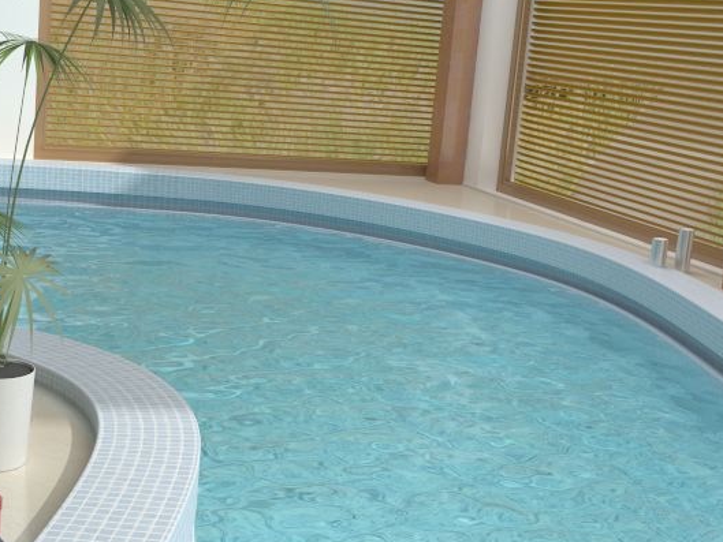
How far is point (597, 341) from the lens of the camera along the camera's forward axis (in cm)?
760

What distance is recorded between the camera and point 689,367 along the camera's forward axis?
23.5 feet

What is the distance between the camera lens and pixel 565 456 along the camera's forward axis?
17.8 ft

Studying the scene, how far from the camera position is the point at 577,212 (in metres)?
11.0

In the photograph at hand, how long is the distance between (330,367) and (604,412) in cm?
147

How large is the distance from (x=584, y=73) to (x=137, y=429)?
8.02 m

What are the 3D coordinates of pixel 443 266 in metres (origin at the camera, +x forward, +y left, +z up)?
(9.56, -0.65, 0.03)

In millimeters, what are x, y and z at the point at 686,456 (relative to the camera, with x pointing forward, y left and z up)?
(5578, -1514, -865)

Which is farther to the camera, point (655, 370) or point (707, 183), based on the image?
point (707, 183)

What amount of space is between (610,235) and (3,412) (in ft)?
22.9

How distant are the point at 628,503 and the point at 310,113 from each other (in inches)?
555

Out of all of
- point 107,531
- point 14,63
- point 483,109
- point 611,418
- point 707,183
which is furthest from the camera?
point 707,183

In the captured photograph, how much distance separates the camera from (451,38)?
12303 mm

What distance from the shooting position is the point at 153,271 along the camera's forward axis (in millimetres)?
8457

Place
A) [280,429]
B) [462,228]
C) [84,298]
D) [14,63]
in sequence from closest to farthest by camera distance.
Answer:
[280,429] → [84,298] → [462,228] → [14,63]

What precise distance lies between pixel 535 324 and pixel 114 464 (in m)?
4.40

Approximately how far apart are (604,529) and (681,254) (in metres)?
4.50

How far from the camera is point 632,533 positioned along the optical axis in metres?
4.64

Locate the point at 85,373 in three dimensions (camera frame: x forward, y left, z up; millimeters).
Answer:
(4916, 1104, -411)

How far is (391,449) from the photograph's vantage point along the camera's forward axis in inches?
210

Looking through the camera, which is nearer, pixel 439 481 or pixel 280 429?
pixel 439 481

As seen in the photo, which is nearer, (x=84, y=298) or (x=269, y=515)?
(x=269, y=515)

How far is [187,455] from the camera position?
13.5 ft
